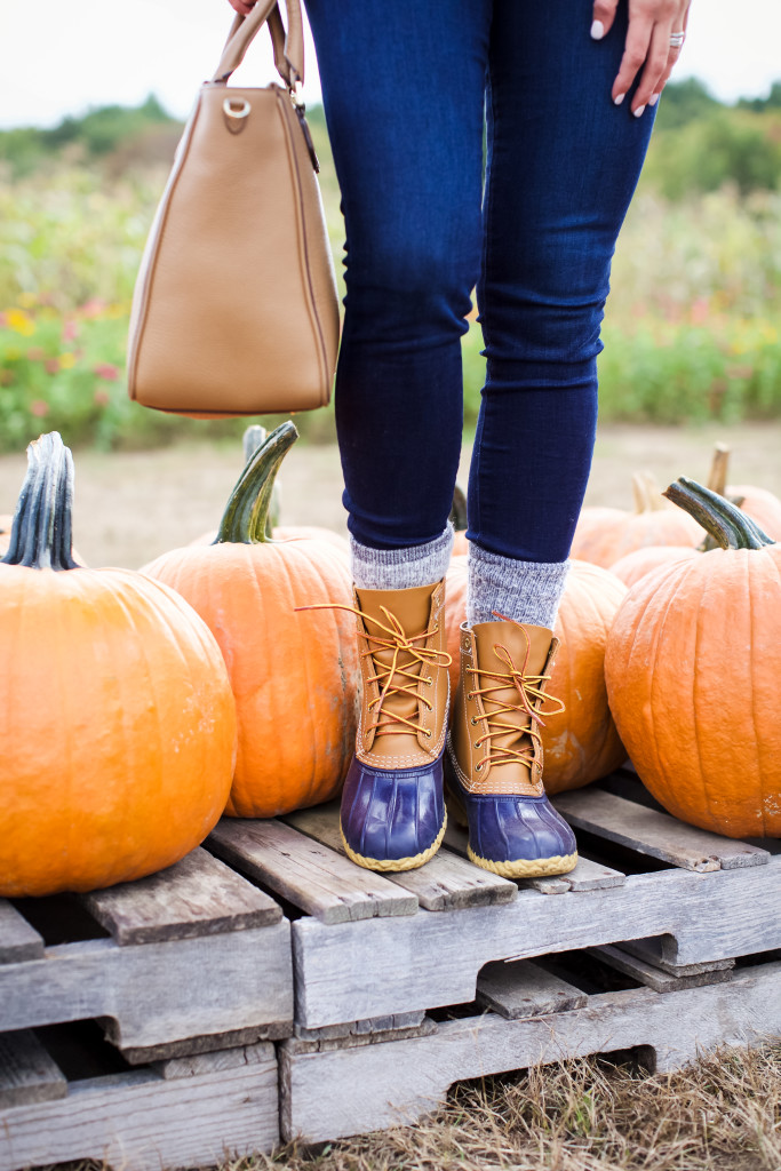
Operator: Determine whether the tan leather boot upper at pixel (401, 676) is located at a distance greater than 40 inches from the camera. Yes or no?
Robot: Yes
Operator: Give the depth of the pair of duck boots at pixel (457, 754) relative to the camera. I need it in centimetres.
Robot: The pair of duck boots at pixel (457, 754) sits about 167.6 centimetres away.
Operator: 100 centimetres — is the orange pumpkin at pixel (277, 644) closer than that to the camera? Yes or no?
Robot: No
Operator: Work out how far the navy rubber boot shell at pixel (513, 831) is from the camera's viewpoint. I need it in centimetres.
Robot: It's roughly 156.3 centimetres from the lens.
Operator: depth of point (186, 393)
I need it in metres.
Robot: 1.407 metres, roughly.
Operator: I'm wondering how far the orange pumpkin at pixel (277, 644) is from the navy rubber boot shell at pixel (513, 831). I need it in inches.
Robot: roughly 12.2 inches
